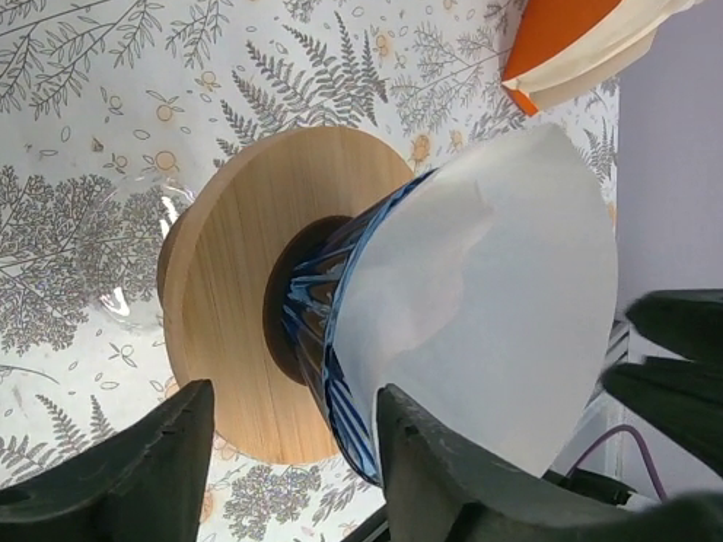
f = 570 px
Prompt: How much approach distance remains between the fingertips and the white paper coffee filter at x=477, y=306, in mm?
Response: Close to 14 mm.

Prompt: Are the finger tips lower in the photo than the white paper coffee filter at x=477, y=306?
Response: Yes.

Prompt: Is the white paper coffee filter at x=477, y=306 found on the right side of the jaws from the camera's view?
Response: Yes.

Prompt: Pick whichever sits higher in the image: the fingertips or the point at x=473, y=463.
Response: In the image, the fingertips appear higher than the point at x=473, y=463.

